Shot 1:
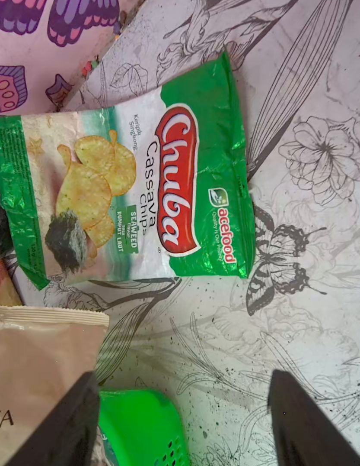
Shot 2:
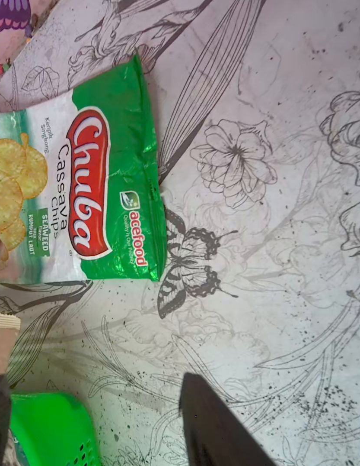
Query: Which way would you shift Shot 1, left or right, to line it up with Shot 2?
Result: left
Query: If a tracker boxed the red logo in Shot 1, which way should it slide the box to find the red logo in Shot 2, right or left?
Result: left
